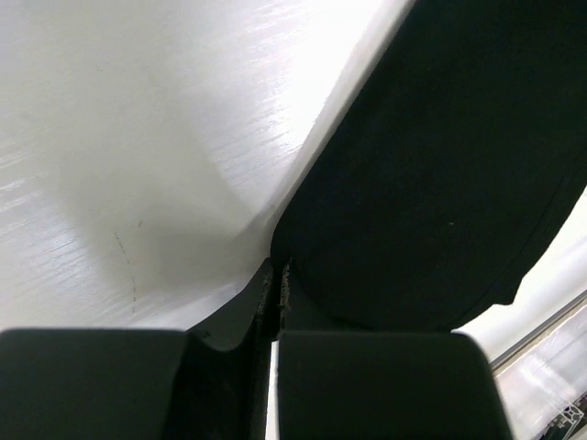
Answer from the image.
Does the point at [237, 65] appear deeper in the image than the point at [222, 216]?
No
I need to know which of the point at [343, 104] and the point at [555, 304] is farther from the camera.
The point at [555, 304]
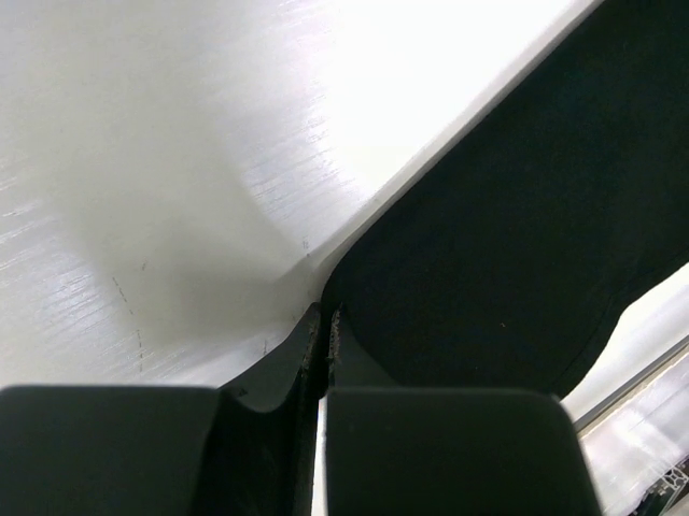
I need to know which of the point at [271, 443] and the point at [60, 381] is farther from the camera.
The point at [60, 381]
